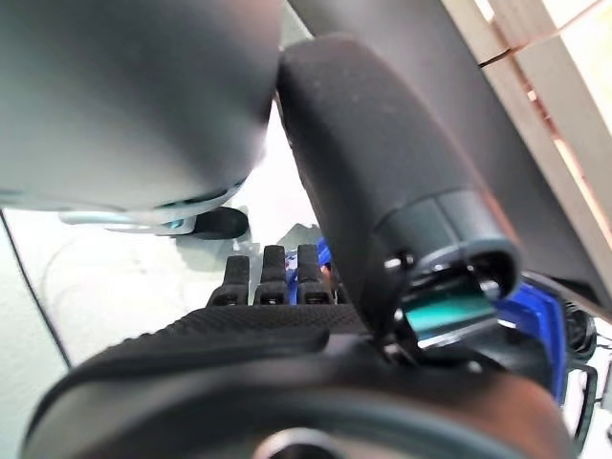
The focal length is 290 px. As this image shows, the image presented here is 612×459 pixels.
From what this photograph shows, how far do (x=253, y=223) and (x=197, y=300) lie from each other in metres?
0.196

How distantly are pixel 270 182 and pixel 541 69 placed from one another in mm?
470

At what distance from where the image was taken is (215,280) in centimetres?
60.9

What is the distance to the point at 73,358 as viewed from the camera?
548 millimetres

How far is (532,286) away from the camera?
16.11 inches

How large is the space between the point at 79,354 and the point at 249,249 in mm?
368

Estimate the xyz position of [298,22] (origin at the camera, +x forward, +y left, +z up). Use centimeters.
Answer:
(60.0, 0.4, 41.6)

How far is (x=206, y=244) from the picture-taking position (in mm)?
608

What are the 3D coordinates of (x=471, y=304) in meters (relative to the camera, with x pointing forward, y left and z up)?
(0.057, -0.033, -0.015)

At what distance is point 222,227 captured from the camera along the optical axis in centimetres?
57.4

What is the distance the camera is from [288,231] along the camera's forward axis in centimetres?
64.0

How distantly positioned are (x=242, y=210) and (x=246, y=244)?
0.237 feet

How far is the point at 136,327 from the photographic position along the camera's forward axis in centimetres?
57.6

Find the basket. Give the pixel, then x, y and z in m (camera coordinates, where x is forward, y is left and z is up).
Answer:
[529, 308], at (0.416, -0.326, -0.119)

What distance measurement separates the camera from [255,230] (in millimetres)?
629
